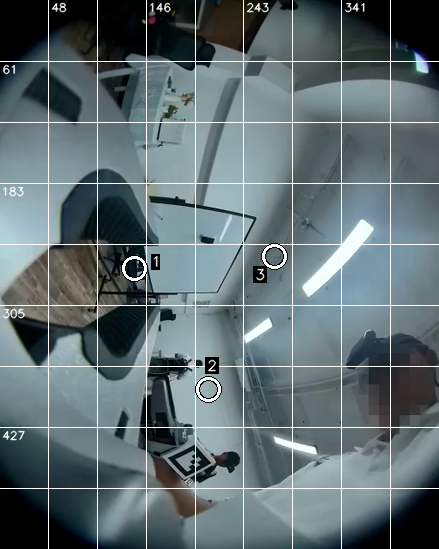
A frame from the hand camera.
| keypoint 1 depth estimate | 1.9 meters |
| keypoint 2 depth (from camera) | 3.1 meters |
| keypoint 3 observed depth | 2.8 meters |
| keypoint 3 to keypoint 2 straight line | 4.1 meters |
